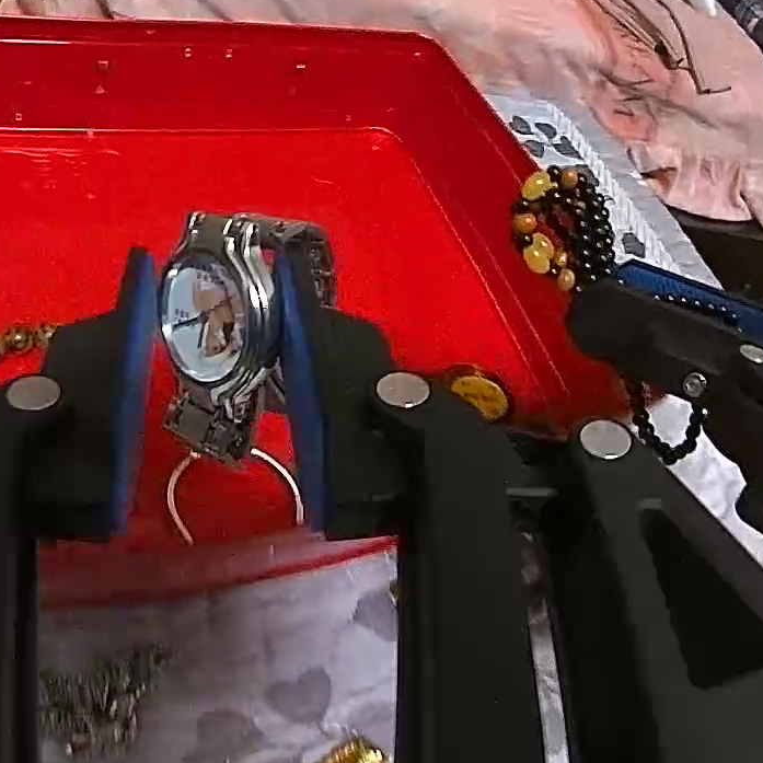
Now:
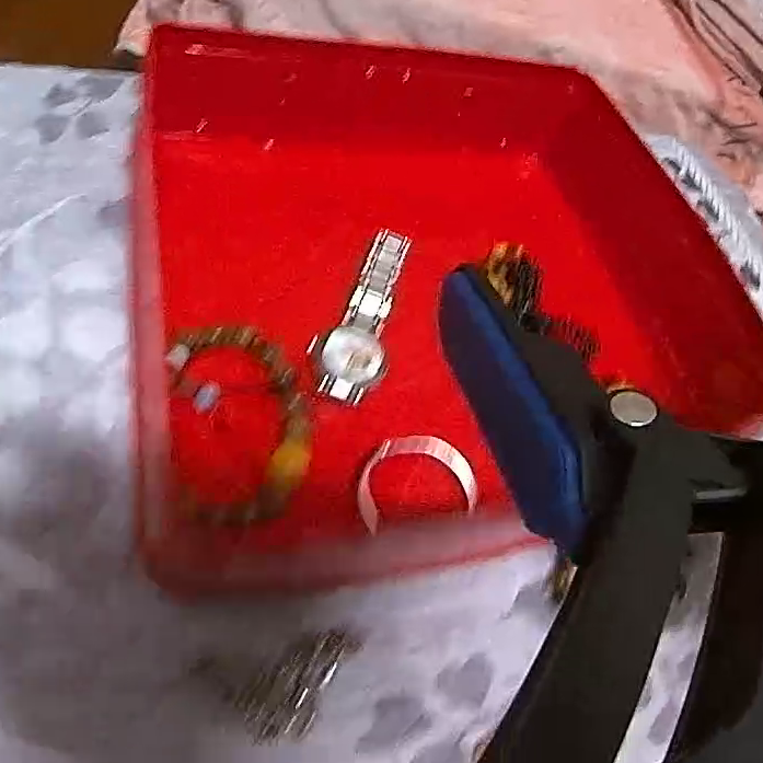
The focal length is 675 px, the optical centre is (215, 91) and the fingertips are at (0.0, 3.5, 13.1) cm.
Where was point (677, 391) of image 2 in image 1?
[539, 371]
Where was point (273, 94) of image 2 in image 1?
[88, 80]
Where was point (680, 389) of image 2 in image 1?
[542, 368]
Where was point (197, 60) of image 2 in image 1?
out of view
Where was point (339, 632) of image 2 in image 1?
[157, 645]
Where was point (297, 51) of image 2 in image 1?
[111, 34]
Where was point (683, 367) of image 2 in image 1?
[544, 343]
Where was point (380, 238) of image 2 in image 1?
[194, 223]
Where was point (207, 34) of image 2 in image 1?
[6, 22]
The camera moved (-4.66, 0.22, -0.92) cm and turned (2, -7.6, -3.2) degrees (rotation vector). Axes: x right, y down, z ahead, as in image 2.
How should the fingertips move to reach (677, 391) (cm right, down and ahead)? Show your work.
In image 1: (539, 371)
Lens distortion: too large to triangulate
Estimated depth ≈ 23.7 cm
Right of the camera ≈ 21.6 cm
Down from the camera ≈ 14.0 cm
From the fingertips = (right, down, depth) - fingertips = (21.6, 14.0, 23.7) - (0.0, 3.5, 13.1) = (21.6, 10.5, 10.6) cm
Between the fingers? no
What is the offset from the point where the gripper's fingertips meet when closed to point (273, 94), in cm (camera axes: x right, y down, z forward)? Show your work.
In image 1: (88, 80)
Lens distortion: small
Corrected for the turn = (88, 80) rotated by (-2, 7.6, 3.2) degrees = (179, 99)
Parallax in x = 179 - 273 = -94 px
Pixels from centre = 179 - 215 = -36 px
Depth = (focal length * move right - pixels from centre * move ahead) / parallax = (675 * (-4.66) - (-36) * (-0.92)) / (-94) = (-3145.5 - 33.12) / (-94) = -3178.62 / (-94) = 33.8 cm
Right of the camera = (x - centre x) * depth / focal length = (273 - 215) * 33.8 / 675 = 2.9 cm
Down from the camera = (y - centre y) * depth / focal length = (94 - 91) * 33.8 / 675 = 0.2 cm
From the fingertips = (right, down, depth) - fingertips = (2.9, 0.2, 33.8) - (0.0, 3.5, 13.1) = (2.9, -3.3, 20.7) cm
Between the fingers? no
